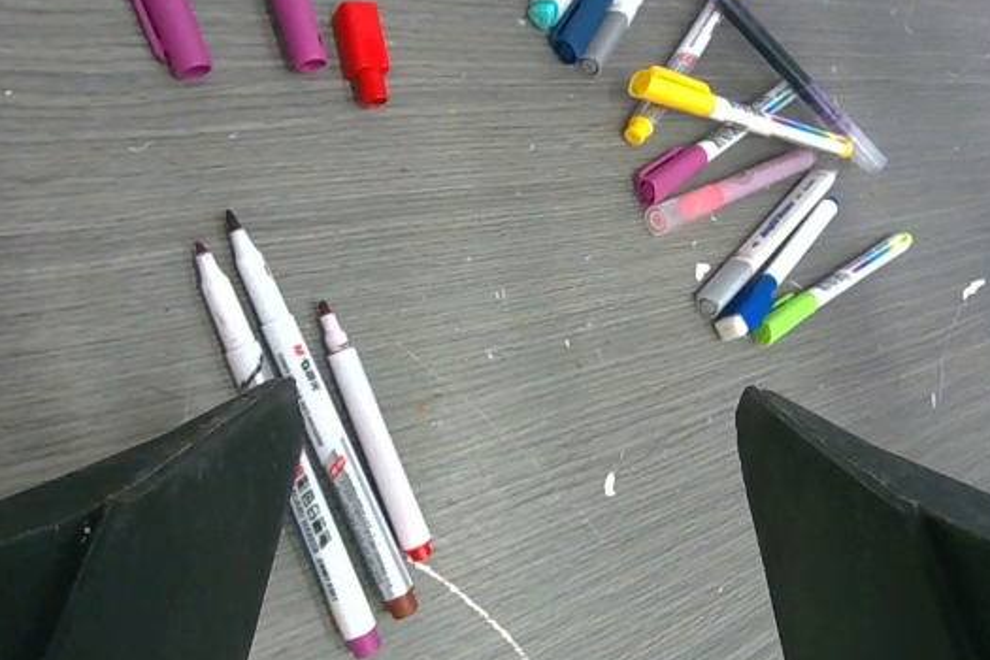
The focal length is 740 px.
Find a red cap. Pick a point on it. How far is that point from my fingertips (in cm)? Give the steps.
Where the fingertips would meet: pixel (517, 400), depth ≈ 14.9 cm
Red cap: pixel (359, 19), depth ≈ 24.5 cm
Ahead = object depth - fingertip depth = 24.5 - 14.9 = 9.6 cm
Right of the fingertips ≈ -5.4 cm
Down from the fingertips ≈ -11.6 cm
Total distance = sqrt(ahead^2 + right^2 + down^2) = sqrt(9.6^2 + (-5.4)^2 + (-11.6)^2) = 16.0 cm
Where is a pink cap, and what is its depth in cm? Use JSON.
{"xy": [161, 2], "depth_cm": 21.5}
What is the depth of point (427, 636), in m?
0.238
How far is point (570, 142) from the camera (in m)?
0.301
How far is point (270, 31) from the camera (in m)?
0.241
